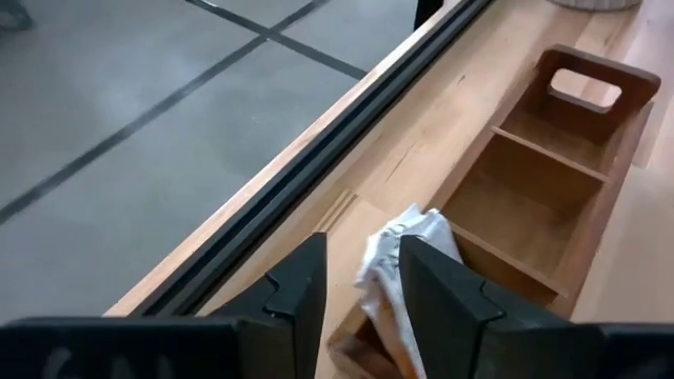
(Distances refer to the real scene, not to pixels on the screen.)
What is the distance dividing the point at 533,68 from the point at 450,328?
234 millimetres

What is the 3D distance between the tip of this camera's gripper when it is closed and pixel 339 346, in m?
0.05

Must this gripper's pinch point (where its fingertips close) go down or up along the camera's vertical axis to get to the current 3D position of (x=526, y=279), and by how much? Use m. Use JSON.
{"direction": "down", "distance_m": 0.023}

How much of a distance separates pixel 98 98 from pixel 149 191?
712mm

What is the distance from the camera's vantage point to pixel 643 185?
239mm

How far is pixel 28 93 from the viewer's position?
1.69 metres

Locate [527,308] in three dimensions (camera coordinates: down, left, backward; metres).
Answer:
(0.022, -0.035, -0.062)

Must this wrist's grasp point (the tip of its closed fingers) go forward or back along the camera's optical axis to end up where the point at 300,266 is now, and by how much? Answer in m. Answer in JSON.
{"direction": "back", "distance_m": 0.030}

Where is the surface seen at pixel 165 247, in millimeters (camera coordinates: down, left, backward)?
(191, 594, -1162)

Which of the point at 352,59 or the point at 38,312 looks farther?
the point at 352,59

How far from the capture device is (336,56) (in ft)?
5.71

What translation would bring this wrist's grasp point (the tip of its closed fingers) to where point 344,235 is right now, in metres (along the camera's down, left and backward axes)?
(0.010, 0.007, -0.117)

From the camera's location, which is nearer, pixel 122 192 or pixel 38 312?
pixel 38 312

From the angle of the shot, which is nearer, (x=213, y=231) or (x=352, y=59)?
(x=213, y=231)

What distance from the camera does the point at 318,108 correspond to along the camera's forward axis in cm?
151.0

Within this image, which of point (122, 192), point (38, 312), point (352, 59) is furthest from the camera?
point (352, 59)

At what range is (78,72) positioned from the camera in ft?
5.81

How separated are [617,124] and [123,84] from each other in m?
2.00

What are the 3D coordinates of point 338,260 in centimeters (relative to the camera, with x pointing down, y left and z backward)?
(4.3, 0.1, -21.7)

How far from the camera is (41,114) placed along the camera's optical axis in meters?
1.59

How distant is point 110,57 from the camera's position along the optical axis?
1832 millimetres

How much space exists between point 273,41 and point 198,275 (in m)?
1.88

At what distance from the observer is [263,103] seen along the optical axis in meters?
1.56

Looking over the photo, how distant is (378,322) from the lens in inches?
5.34

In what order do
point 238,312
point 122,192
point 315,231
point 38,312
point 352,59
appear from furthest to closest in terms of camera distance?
point 352,59 > point 122,192 > point 38,312 > point 315,231 > point 238,312

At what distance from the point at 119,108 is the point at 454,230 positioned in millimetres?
1838

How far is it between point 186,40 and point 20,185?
1.07 metres
